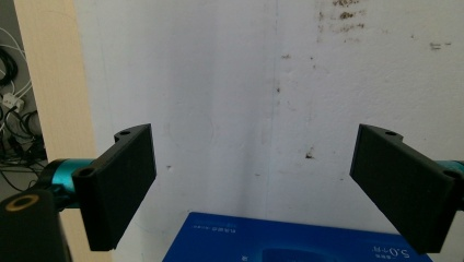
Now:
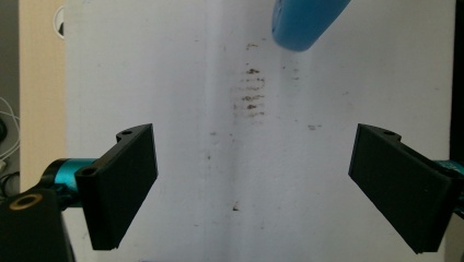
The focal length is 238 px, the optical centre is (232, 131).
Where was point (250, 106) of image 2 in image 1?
[344, 14]
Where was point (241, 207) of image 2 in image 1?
[316, 155]
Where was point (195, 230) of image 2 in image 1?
[256, 180]
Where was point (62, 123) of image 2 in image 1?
[78, 45]
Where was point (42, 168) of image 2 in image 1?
[62, 104]
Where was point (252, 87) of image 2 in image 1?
out of view
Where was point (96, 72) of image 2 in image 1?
out of view
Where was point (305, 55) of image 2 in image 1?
out of view
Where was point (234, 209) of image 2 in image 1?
[308, 156]
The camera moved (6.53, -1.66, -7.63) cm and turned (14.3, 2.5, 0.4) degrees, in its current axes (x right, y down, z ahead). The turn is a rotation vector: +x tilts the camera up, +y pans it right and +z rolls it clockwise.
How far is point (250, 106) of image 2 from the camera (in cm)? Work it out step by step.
In image 1: (344, 14)
Lens distortion: small
Corrected for the turn = (344, 14) rotated by (-14.3, -2.5, -0.4) degrees = (322, 82)
Disparity in x = 322 - 250 = 72 px
Pixels from centre = 322 - 232 = 90 px
Depth = (focal length * move right - pixels from centre * move ahead) / disparity = (238 * 6.53 - 90 * (-7.63)) / 72 = (1554.14 - (-686.7)) / 72 = 2240.84 / 72 = 31.1 cm
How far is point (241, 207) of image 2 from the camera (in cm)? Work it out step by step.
In image 1: (316, 155)
Lens distortion: small
Corrected for the turn = (316, 155) rotated by (-14.3, -2.5, -0.4) degrees = (309, 216)
Disparity in x = 309 - 241 = 68 px
Pixels from centre = 309 - 232 = 77 px
Depth = (focal length * move right - pixels from centre * move ahead) / disparity = (238 * 6.53 - 77 * (-7.63)) / 68 = (1554.14 - (-587.51)) / 68 = 2141.65 / 68 = 31.5 cm
